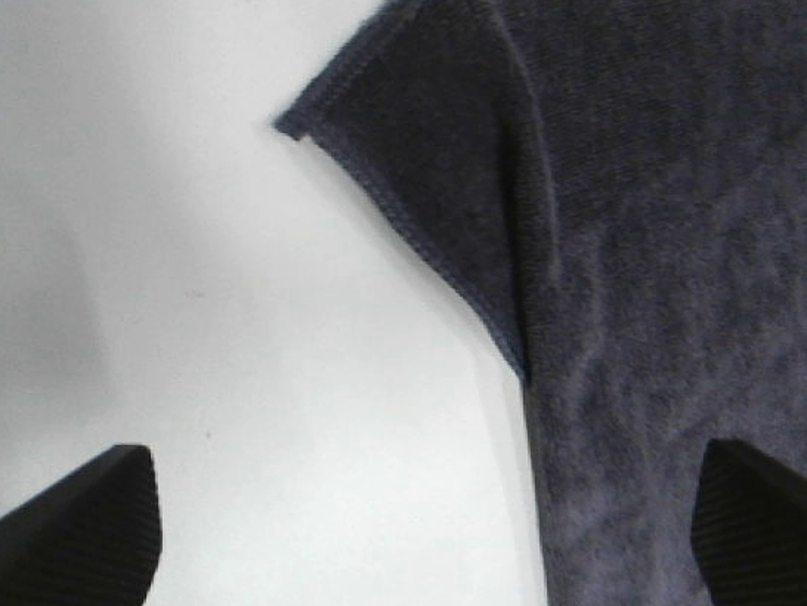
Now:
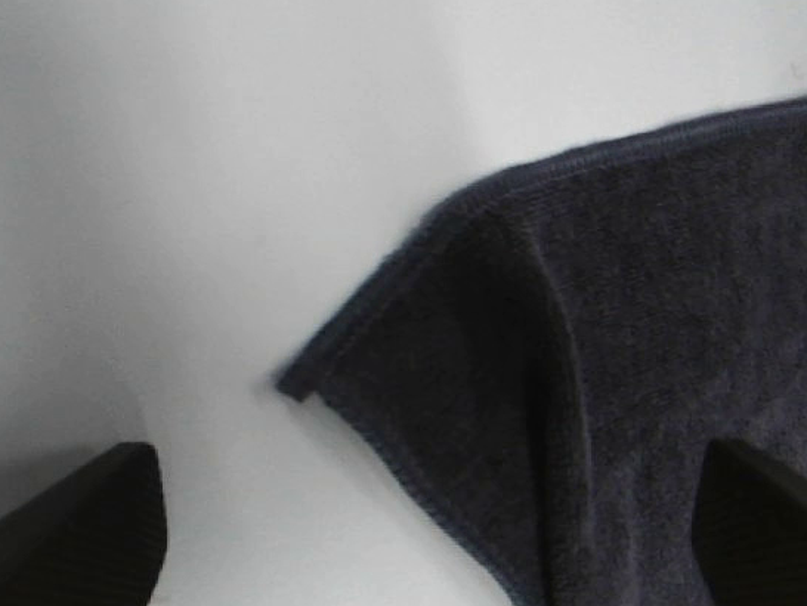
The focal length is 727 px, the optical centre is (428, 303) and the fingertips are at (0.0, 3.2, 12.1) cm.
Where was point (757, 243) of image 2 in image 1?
[718, 36]
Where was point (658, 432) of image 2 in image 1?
[622, 205]
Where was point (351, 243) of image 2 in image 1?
[330, 6]
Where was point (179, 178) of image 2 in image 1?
out of view
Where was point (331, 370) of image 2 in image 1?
[321, 117]
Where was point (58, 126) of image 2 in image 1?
out of view
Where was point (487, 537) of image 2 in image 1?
[466, 276]
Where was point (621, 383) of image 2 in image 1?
[586, 157]
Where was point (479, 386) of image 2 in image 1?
[455, 147]
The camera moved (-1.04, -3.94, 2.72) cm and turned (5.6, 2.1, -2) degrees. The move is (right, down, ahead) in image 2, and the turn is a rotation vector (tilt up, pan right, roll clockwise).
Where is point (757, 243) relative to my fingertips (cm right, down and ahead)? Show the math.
In image 1: (718, 36)
Lens distortion: small
With the camera's turn undone = (718, 36) rotated by (-5.6, -2.1, 2) degrees = (687, 126)
Disparity in y = 126 - 243 = -117 px
Pixels from centre = 126 - 303 = -177 px
Depth = (focal length * move down - pixels from centre * move ahead) / disparity = (727 * (-3.94) - (-177) * 2.72) / (-117) = (-2864.38 - (-481.44)) / (-117) = -2382.94 / (-117) = 20.4 cm
Right of the camera = (x - centre x) * depth / focal length = (757 - 428) * 20.4 / 727 = 9.2 cm
Down from the camera = (y - centre y) * depth / focal length = (243 - 303) * 20.4 / 727 = -1.7 cm
Offset = (right, down, depth) - fingertips = (9.2, -1.7, 20.4) - (0.0, 3.2, 12.1) = (9.2, -4.9, 8.3) cm
Is that point where the fingertips would close? no
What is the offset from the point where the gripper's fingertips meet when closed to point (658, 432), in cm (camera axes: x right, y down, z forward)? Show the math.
In image 1: (622, 205)
Lens distortion: small
With the camera's turn undone = (622, 205) rotated by (-5.6, -2.1, 2) degrees = (594, 283)
Disparity in y = 283 - 432 = -149 px
Pixels from centre = 283 - 303 = -20 px
Depth = (focal length * move down - pixels from centre * move ahead) / disparity = (727 * (-3.94) - (-20) * 2.72) / (-149) = (-2864.38 - (-54.4)) / (-149) = -2809.98 / (-149) = 18.9 cm
Right of the camera = (x - centre x) * depth / focal length = (658 - 428) * 18.9 / 727 = 6.0 cm
Down from the camera = (y - centre y) * depth / focal length = (432 - 303) * 18.9 / 727 = 3.4 cm
Offset = (right, down, depth) - fingertips = (6.0, 3.4, 18.9) - (0.0, 3.2, 12.1) = (6.0, 0.2, 6.8) cm
Is that point where the fingertips would close? no
